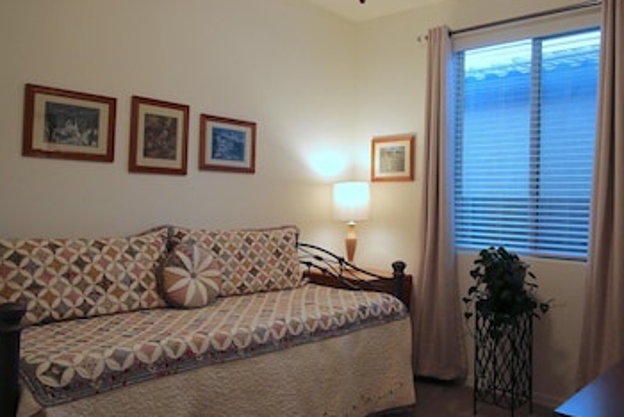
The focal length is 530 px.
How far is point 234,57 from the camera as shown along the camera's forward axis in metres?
3.56

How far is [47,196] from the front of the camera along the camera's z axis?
111 inches

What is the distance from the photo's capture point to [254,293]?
3260 mm

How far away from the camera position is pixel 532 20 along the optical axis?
3.26m

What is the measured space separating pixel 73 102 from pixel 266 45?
136 centimetres

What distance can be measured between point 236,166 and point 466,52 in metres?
1.80

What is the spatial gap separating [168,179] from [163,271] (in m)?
0.63

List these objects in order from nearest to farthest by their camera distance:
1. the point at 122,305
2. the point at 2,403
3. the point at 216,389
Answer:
the point at 2,403 < the point at 216,389 < the point at 122,305

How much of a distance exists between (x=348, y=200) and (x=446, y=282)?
0.93m

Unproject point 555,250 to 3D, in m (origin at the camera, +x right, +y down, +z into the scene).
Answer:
(1.53, 0.26, 3.16)

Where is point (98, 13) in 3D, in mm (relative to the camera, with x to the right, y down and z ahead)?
(-1113, -1044, 2976)

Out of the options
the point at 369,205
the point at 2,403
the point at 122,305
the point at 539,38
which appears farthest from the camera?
the point at 369,205

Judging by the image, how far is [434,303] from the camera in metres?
3.58

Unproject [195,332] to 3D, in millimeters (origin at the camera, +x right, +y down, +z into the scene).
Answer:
(-475, 518, 2316)

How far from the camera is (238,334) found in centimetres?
236

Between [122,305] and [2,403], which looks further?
[122,305]

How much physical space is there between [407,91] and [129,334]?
2.60 m

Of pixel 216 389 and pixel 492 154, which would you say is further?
pixel 492 154

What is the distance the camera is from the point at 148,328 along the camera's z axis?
239cm

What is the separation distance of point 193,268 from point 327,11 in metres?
2.32

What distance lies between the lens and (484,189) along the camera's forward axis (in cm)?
354

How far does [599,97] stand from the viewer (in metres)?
2.84

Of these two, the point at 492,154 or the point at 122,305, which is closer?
the point at 122,305
